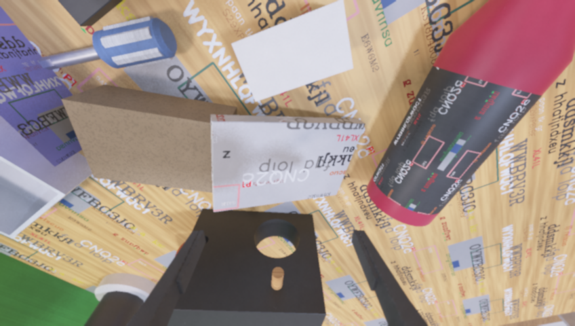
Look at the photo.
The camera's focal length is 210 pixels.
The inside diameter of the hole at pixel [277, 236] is 5.0 cm.
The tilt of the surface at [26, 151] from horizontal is 90°.
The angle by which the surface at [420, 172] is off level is 40°.
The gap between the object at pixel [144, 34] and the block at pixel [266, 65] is 5.0 cm.
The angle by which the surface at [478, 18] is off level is 90°.
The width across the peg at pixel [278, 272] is 1.0 cm.
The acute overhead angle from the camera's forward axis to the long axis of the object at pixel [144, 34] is 81°.
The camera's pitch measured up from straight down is 34°.
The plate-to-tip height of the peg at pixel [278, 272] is 1.9 cm.
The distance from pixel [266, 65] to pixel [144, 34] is 8.4 cm.
